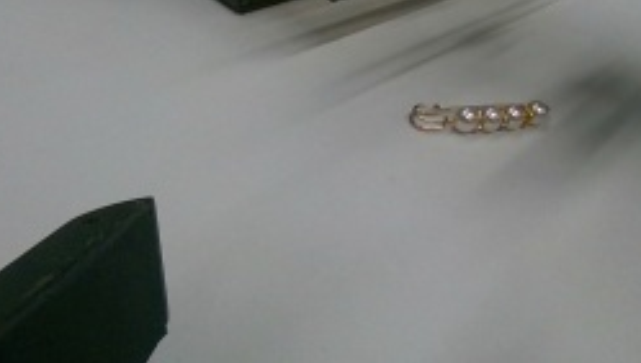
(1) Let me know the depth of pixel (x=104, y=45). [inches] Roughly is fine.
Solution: Pixel (x=104, y=45) sits about 10 in away.
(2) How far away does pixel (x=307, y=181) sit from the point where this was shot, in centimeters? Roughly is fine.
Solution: 21 cm or so.
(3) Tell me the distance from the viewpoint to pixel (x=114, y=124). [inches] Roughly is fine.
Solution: 9 in from the camera.
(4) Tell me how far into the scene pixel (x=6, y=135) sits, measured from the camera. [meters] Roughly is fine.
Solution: The depth is 0.21 m.
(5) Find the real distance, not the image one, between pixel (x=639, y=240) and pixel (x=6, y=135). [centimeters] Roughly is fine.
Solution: Roughly 25 cm.
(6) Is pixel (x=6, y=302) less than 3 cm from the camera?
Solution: No.
